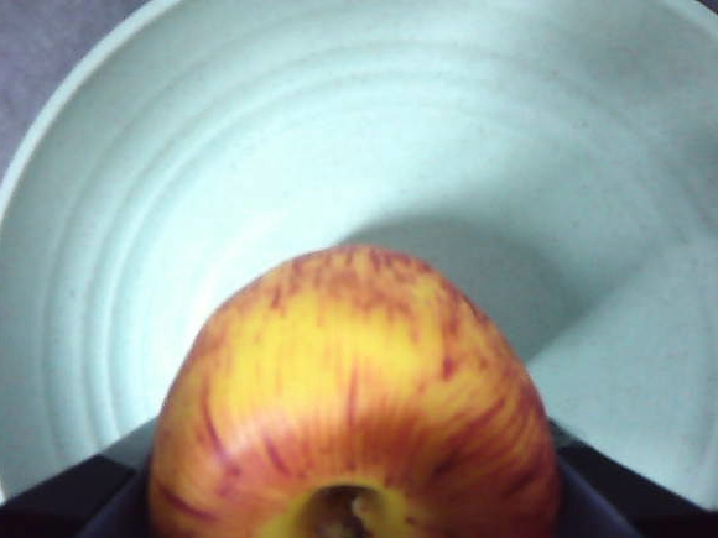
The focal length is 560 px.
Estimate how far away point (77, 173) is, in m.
0.12
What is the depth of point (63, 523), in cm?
7.1
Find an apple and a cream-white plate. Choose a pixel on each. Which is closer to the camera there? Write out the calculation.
Apple: at (348, 407), depth ≈ 7.1 cm
Cream-white plate: at (541, 147), depth ≈ 12.0 cm
Comparison: 7.1 < 12.0
Closer: apple
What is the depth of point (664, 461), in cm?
13.5
